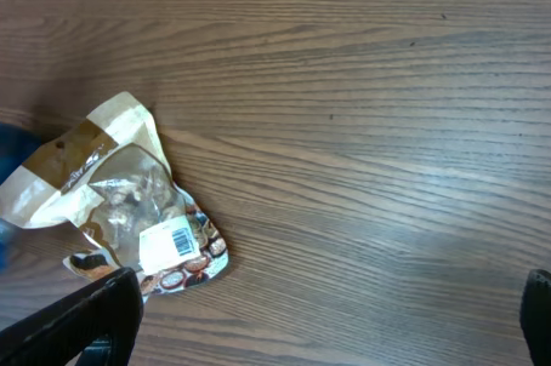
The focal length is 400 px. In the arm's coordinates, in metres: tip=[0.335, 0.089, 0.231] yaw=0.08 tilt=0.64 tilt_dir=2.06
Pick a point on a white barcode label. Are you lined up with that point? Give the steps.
White barcode label: at (166, 240)
Where the gripper would land if lowered vertically: (413, 232)
Offset right in the image ≈ -0.213 m
Offset up in the image ≈ -0.011 m
Image right, in the arm's axes = (cos(yaw), sin(yaw)) = (cos(0.08), sin(0.08)) = (0.997, 0.080)
Image up, in the arm's axes = (-sin(yaw), cos(yaw)) = (-0.080, 0.997)
Move = offset right × image right + offset up × image up = -0.213 × (0.997, 0.080) + (-0.011) × (-0.080, 0.997) = (-0.211, -0.028) m
Target = tip + move = (0.335, 0.089) + (-0.211, -0.028) = (0.124, 0.061) m
Distance to move = √((-0.211)² + (-0.028)²) = 0.213 m
Lined up (within 0.02 m)? 0.213 ≥ 0.02, so no
